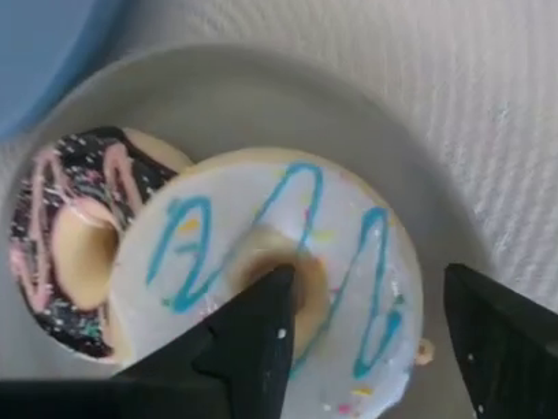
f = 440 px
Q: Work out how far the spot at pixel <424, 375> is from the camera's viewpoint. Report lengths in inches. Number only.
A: 5.2
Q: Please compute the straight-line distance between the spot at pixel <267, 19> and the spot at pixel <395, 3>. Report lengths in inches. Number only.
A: 1.8
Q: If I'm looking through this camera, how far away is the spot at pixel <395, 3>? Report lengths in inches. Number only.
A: 5.5
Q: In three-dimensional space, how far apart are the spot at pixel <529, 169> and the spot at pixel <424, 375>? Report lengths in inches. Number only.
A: 2.8
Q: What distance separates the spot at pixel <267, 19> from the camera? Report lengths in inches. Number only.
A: 6.3
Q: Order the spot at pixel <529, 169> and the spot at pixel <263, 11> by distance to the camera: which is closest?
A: spot at pixel <529, 169>
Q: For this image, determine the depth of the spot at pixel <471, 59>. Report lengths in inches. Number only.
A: 5.1
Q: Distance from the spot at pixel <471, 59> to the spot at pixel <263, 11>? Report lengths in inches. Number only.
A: 3.0
